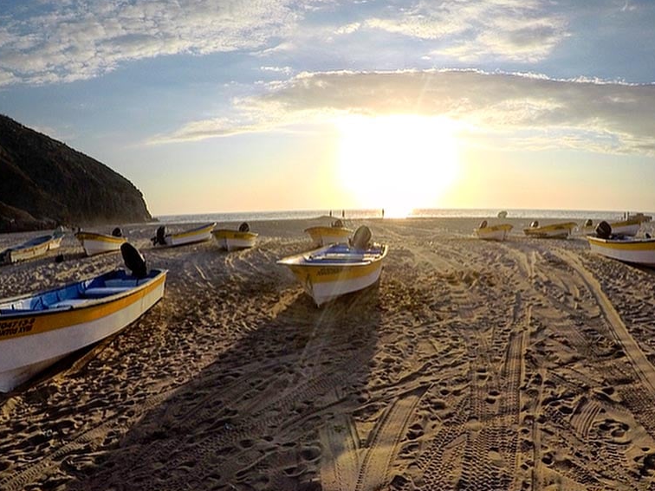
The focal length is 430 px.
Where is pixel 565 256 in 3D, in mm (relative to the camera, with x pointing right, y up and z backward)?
(10468, -510, -17775)

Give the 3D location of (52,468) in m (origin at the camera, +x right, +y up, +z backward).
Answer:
(-3.22, -2.65, -5.33)

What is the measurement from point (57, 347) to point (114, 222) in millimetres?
63351

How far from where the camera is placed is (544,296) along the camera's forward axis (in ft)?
37.9

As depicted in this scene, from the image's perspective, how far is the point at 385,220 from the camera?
5230 cm

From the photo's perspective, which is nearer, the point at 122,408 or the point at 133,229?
the point at 122,408

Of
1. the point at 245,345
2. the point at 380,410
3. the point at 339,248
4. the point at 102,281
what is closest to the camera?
the point at 380,410

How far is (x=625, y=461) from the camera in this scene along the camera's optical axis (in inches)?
173

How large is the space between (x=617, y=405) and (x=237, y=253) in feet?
62.7

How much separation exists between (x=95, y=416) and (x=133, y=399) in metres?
0.56

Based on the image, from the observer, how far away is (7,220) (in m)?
46.5

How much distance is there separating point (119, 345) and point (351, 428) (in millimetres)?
6315

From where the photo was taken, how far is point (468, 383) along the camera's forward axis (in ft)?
21.7

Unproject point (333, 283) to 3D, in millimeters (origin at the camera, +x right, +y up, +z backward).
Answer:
(216, -1029, -11297)

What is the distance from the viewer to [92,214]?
63952 mm

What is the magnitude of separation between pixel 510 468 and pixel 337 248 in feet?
36.8

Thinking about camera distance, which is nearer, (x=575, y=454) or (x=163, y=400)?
(x=575, y=454)

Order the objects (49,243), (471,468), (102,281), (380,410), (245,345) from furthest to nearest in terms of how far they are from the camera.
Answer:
1. (49,243)
2. (102,281)
3. (245,345)
4. (380,410)
5. (471,468)

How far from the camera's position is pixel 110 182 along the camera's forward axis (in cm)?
7114

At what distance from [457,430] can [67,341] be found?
718cm

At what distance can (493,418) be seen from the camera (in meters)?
5.49

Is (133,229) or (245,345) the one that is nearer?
(245,345)

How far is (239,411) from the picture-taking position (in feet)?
20.6
